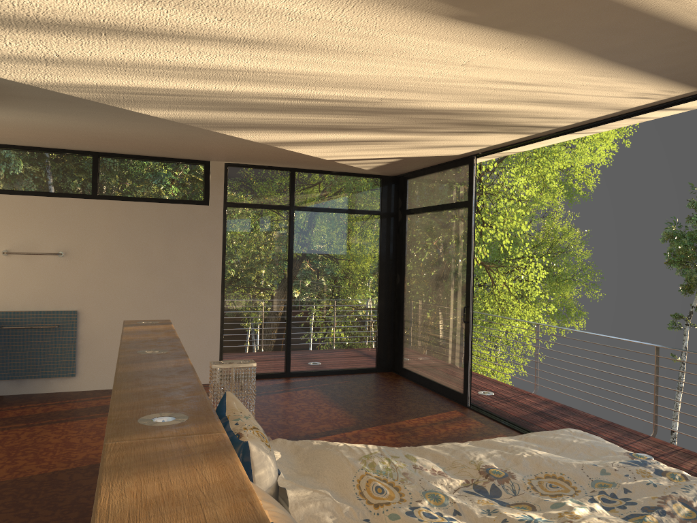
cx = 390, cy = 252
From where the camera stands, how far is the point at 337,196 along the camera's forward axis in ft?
24.2

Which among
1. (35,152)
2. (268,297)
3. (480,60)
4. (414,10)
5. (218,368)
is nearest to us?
(414,10)

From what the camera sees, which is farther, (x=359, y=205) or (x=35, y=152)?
(x=359, y=205)

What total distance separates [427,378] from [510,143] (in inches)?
113

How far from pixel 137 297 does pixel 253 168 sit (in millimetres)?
1908

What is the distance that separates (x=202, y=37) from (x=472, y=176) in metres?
4.60

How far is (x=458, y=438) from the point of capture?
4918 millimetres

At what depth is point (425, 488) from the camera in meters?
2.17

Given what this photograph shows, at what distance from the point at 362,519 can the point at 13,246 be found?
18.0 feet

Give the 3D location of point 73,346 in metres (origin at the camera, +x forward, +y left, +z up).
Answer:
(6.14, 3.24, -0.96)

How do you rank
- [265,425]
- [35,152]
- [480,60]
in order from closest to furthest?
[480,60] < [265,425] < [35,152]

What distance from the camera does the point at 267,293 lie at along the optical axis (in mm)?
7042

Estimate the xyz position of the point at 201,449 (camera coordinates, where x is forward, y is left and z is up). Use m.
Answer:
(1.52, 0.48, -0.50)

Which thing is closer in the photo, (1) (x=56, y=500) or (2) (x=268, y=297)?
(1) (x=56, y=500)

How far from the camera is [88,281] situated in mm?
6213

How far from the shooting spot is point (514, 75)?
2450mm

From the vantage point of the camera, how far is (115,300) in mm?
6309

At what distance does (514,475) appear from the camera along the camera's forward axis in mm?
2439

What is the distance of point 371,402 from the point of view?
6.02 metres

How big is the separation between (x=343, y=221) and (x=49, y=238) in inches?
125

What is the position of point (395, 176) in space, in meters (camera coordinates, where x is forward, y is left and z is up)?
(7.67, -0.07, 0.97)

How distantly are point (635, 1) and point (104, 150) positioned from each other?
17.7ft

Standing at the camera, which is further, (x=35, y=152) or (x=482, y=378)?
(x=482, y=378)
